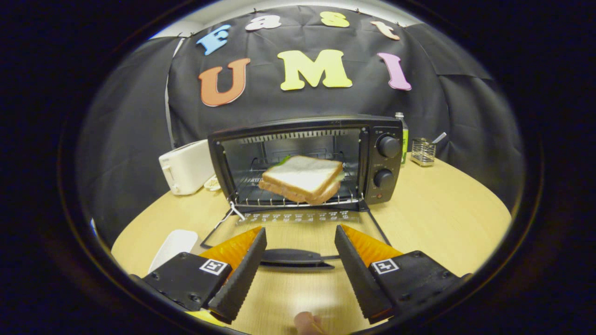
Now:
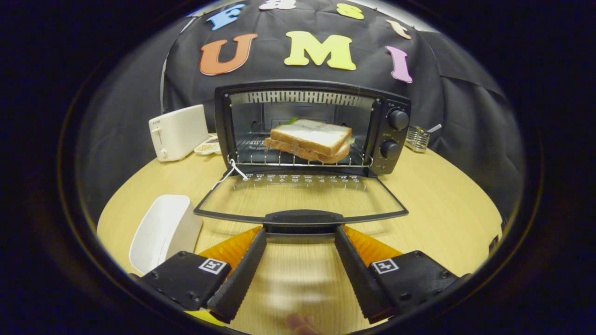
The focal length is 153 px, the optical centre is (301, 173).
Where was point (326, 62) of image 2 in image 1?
[321, 82]
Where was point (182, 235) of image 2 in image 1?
hidden
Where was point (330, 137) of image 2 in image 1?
[317, 177]
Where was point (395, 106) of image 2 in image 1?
[384, 132]
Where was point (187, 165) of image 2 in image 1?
[199, 199]
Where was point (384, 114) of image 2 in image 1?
[373, 143]
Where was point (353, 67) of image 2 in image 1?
[349, 83]
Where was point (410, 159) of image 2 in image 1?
[416, 176]
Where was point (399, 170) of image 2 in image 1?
[400, 194]
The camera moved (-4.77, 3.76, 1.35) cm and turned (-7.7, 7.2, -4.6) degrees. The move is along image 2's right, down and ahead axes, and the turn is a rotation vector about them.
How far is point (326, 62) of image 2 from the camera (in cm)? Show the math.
Match in image 1: (321, 82)
Lens distortion: too large to triangulate
Estimated depth ≈ 51.5 cm
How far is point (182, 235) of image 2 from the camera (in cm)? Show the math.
Match in image 1: hidden, so can't triangulate
Estimated depth ≈ 11.2 cm
